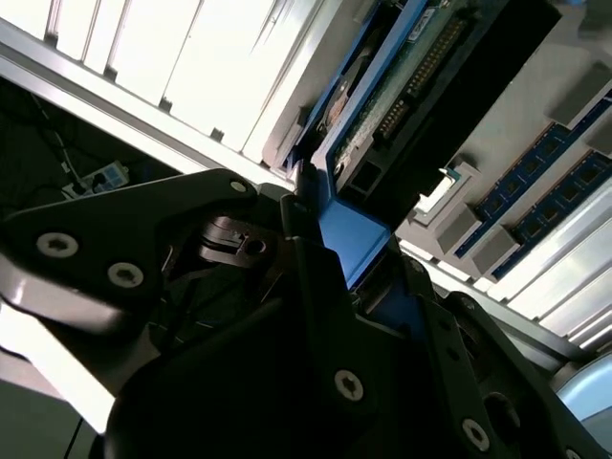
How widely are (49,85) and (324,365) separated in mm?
285

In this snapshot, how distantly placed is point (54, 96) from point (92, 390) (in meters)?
0.267

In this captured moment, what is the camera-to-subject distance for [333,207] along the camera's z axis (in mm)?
119

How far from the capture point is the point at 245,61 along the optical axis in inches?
9.59

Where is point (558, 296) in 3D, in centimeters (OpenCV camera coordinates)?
(22.2, 6.1, 32.7)

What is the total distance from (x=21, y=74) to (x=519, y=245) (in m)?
0.363

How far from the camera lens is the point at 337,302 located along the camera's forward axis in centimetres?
8.2

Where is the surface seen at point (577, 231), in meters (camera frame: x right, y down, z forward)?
(0.214, 0.003, 0.294)

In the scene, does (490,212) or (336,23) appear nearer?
(336,23)

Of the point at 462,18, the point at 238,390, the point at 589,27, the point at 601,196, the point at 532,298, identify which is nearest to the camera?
the point at 238,390

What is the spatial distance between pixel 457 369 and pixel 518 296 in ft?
0.969

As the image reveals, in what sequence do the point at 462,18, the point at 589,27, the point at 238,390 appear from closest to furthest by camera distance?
the point at 238,390 < the point at 462,18 < the point at 589,27

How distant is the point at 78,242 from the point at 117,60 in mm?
226

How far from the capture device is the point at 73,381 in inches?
2.49

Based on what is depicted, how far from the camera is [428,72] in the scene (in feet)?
0.350

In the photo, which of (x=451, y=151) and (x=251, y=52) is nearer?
(x=451, y=151)

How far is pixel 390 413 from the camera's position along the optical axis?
0.071 metres

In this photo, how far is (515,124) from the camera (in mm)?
247

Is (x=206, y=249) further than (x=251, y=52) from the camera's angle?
No

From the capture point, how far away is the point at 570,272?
1.027 feet

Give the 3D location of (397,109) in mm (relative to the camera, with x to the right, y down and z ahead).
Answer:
(28, -36, 114)

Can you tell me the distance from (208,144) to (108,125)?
72 millimetres

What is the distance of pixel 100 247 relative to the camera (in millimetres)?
70
